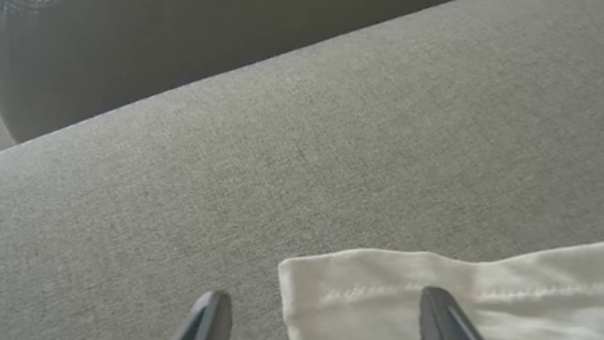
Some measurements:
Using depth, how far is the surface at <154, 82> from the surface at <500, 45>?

22.5 cm

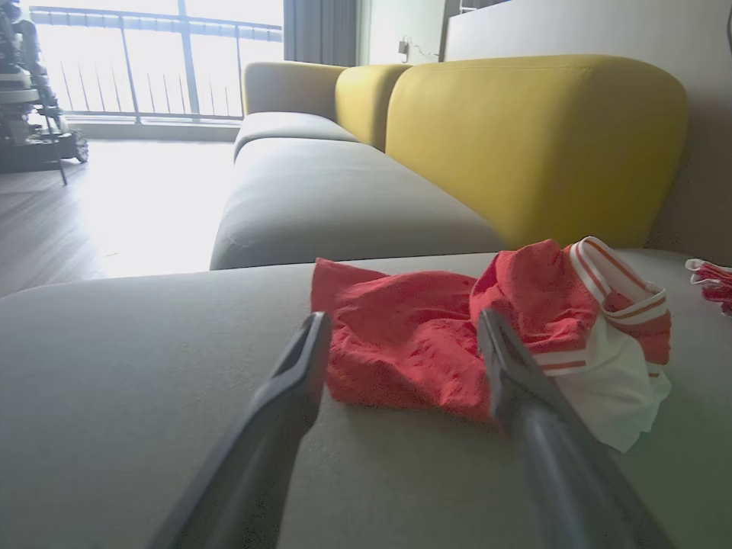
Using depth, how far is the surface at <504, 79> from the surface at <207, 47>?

348.6 cm

